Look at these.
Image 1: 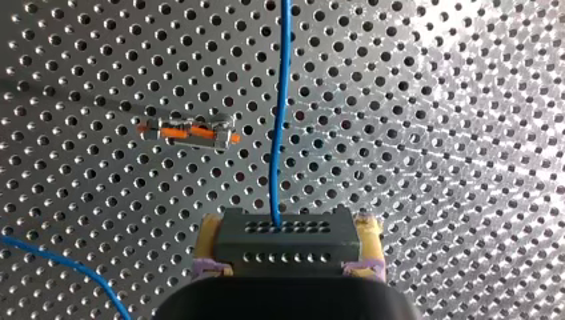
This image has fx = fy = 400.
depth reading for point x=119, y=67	32.5 centimetres
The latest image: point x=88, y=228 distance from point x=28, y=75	12.9 centimetres
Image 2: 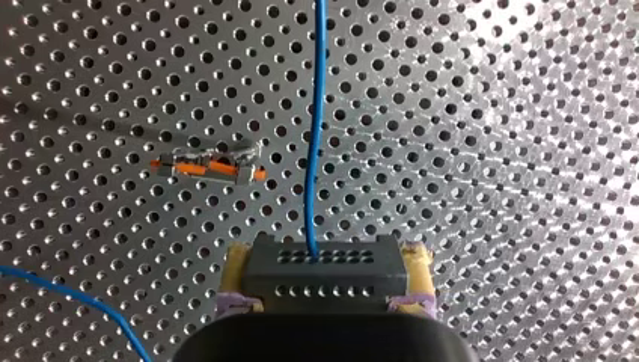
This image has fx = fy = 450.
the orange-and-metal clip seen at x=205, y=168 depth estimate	17.2 centimetres
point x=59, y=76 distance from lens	31.4 centimetres
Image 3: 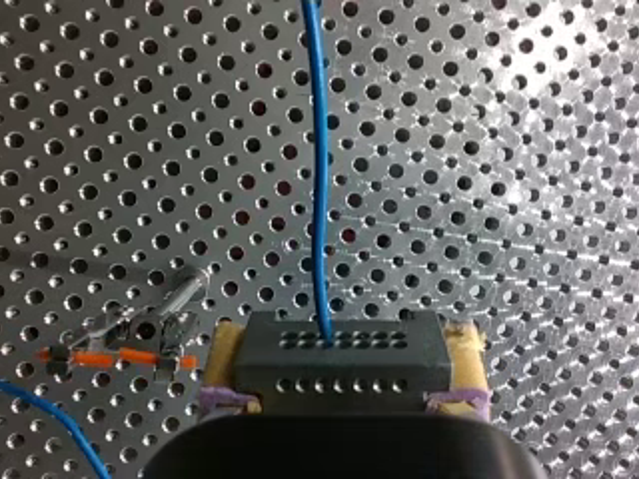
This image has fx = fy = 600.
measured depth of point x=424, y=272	33.3 centimetres
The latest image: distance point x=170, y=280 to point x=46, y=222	7.2 centimetres
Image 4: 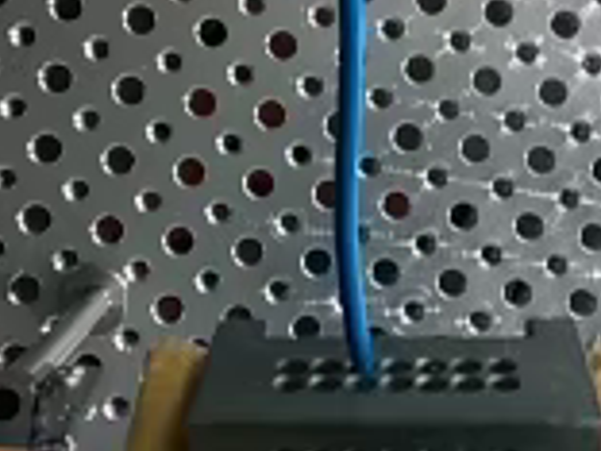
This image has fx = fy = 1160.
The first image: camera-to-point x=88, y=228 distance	33.5 centimetres
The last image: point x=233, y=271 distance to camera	33.4 centimetres
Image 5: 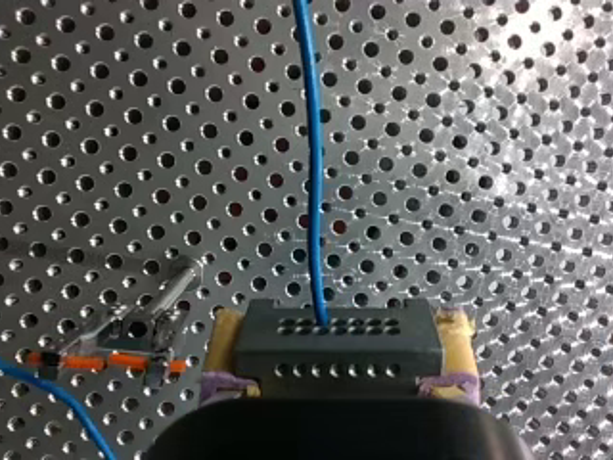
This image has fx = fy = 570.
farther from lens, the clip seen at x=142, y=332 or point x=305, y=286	point x=305, y=286
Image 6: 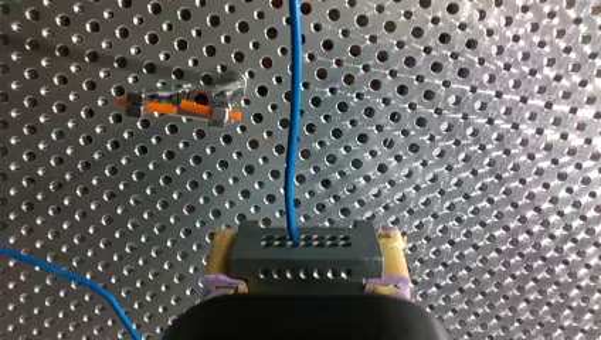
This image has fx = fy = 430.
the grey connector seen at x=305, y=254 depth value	10.1 centimetres
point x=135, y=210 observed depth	32.8 centimetres
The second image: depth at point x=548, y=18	32.9 centimetres
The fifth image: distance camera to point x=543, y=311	33.1 centimetres
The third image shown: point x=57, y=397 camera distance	32.8 centimetres
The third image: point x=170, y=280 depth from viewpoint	32.7 centimetres
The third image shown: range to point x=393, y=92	32.9 centimetres
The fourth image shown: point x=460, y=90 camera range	33.1 centimetres
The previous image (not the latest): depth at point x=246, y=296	32.8 centimetres
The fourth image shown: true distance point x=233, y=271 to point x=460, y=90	8.4 centimetres
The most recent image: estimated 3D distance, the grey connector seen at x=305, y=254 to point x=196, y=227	24.8 centimetres
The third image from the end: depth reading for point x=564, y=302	33.4 centimetres
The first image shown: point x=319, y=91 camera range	32.7 centimetres
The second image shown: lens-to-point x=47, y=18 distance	30.8 centimetres
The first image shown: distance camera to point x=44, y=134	32.0 centimetres
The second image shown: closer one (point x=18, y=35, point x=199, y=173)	point x=199, y=173
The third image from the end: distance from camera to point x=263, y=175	34.0 centimetres
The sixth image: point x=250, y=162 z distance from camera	31.9 centimetres
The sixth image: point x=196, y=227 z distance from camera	33.4 centimetres
